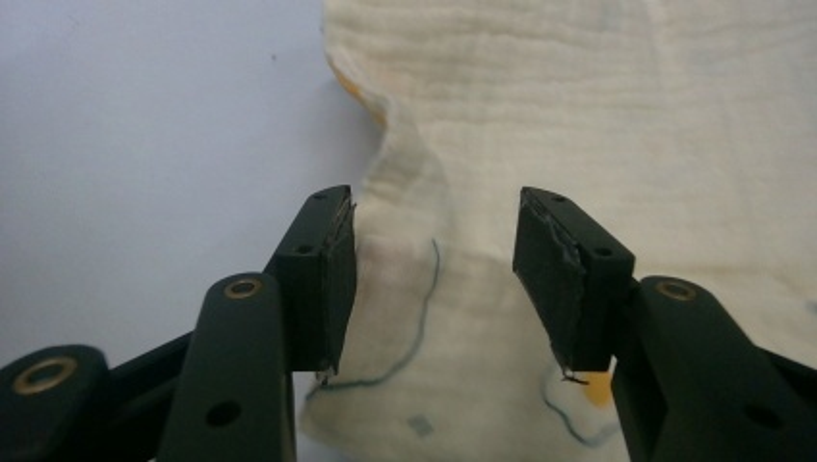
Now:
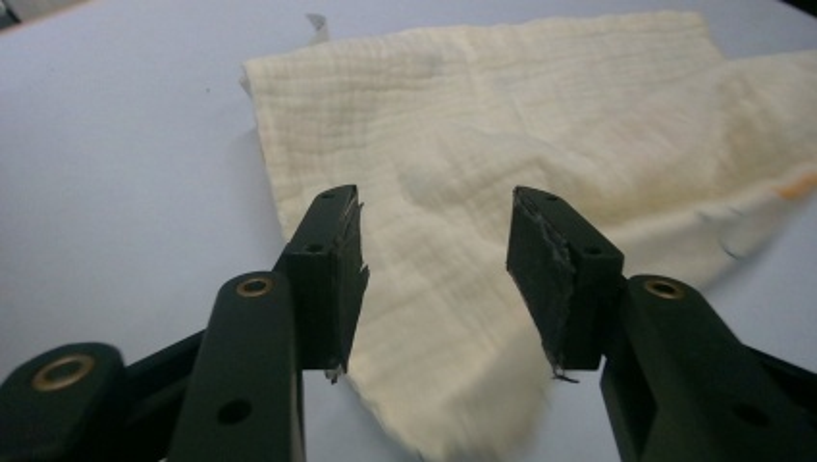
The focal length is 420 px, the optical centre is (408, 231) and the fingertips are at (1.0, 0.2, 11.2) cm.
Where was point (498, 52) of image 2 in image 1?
[701, 11]
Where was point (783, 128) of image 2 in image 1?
out of view
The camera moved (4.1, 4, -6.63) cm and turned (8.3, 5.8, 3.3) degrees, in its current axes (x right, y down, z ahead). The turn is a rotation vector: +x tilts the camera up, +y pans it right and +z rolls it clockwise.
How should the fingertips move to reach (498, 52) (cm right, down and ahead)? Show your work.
In image 1: (701, 11)
Lens distortion: small
Without the rotation = (701, 11) rotated by (-8.3, -5.8, -3.3) degrees = (617, 81)
Shift in x = 617 - 498 = 119 px
Pixels from centre = 617 - 408 = 209 px
Depth = (focal length × move right - pixels from centre × move ahead) / shift = (420 × 4.1 - 209 × (-6.63)) / 119 = (1722 - (-1385.67)) / 119 = 3107.67 / 119 = 26.1 cm
Right of the camera = (x - centre x) × depth / focal length = (498 - 408) × 26.1 / 420 = 5.6 cm
Down from the camera = (y - centre y) × depth / focal length = (52 - 231) × 26.1 / 420 = -11.1 cm
Offset = (right, down, depth) - fingertips = (5.6, -11.1, 26.1) - (1.0, 0.2, 11.2) = (4.6, -11.3, 14.9) cm
If I closed now, would that point be between the fingertips? no
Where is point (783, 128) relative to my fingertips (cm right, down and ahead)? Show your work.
In image 1: out of view, so can't triangulate
Estimated depth ≈ 22.8 cm
Right of the camera ≈ 20.6 cm
Down from the camera ≈ -5.7 cm
Offset = (right, down, depth) - fingertips = (20.6, -5.7, 22.8) - (1.0, 0.2, 11.2) = (19.6, -5.9, 11.6) cm
If I closed now, would that point be between the fingertips? no
